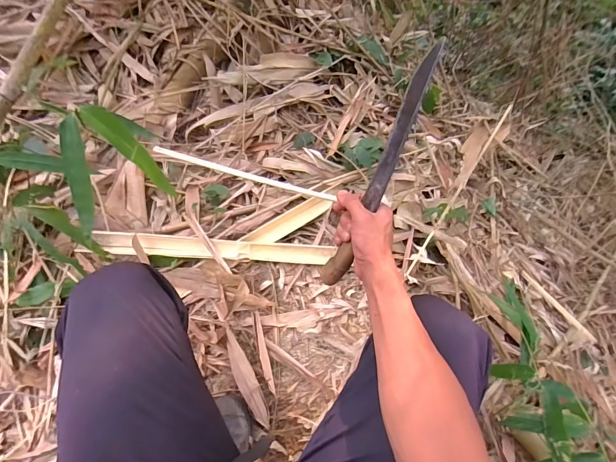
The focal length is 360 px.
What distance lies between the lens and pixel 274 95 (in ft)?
3.391

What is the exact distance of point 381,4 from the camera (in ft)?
4.603

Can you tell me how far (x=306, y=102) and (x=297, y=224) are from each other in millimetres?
375

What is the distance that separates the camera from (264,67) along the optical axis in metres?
1.028

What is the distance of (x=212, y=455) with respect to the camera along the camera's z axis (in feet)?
1.570

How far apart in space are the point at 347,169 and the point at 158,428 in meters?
0.711

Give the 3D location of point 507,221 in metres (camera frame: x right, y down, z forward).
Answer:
(0.806, -0.040, 1.391)

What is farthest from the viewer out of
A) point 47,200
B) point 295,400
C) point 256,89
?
point 256,89

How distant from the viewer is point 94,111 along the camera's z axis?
0.673m

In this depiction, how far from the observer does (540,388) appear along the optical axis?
628 mm

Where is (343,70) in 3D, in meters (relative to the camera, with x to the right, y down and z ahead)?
(0.122, -0.535, 1.185)

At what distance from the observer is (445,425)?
339 mm

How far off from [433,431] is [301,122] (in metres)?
0.906

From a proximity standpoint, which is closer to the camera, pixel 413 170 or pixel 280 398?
pixel 280 398

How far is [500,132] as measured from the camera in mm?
1147

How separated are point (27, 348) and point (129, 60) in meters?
0.848

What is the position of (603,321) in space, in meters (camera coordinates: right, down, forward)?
(1.214, 0.373, 1.392)

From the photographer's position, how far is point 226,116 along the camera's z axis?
40.67 inches

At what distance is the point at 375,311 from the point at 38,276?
80.1 cm

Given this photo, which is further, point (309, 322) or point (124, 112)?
point (124, 112)

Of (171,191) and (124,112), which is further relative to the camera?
(124,112)

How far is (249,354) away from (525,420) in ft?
1.798

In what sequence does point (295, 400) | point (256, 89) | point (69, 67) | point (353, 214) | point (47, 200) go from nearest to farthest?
point (353, 214) < point (295, 400) < point (47, 200) < point (256, 89) < point (69, 67)
